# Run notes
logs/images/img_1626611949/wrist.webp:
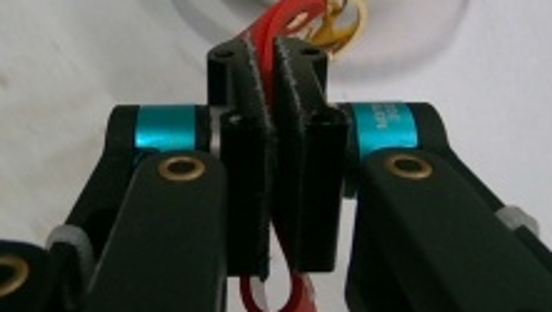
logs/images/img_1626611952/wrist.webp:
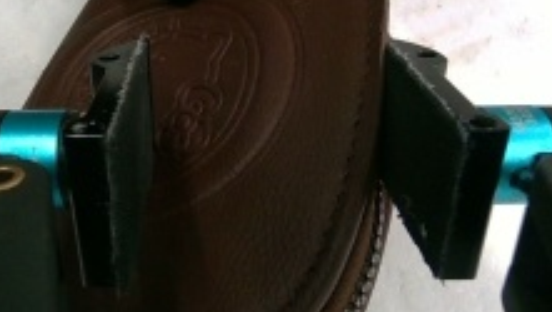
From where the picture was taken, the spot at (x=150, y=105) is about 9.9 cm away.
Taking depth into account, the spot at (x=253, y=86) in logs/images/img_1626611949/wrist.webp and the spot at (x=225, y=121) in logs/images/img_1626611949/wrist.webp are 1.2 cm apart.
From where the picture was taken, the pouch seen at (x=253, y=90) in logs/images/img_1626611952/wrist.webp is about 10.1 cm away.
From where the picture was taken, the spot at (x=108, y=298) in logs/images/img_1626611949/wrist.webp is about 5.5 cm away.
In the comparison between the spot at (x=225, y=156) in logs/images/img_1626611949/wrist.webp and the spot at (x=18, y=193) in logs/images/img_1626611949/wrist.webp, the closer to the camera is the spot at (x=225, y=156) in logs/images/img_1626611949/wrist.webp.
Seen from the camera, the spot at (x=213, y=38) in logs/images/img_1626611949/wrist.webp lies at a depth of 25.8 cm.
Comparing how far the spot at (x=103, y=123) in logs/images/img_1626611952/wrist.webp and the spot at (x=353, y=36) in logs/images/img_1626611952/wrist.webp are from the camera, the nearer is the spot at (x=103, y=123) in logs/images/img_1626611952/wrist.webp.
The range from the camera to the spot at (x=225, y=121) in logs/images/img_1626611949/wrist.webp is 9.2 cm.
